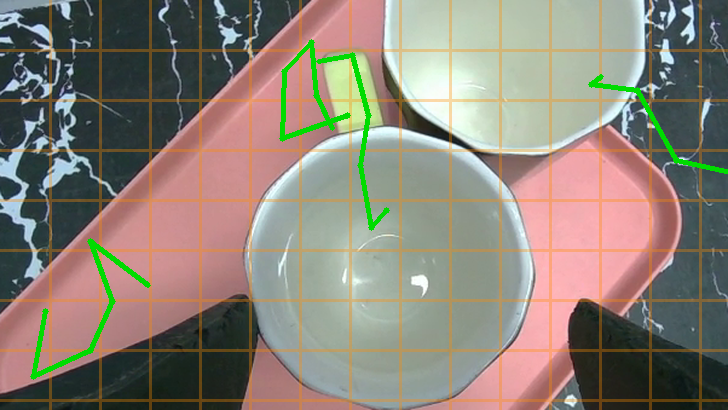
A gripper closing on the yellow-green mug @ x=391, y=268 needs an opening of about 8.1 centimeters.
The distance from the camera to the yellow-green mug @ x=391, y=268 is 15.3 centimeters.
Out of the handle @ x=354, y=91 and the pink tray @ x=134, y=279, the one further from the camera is the pink tray.
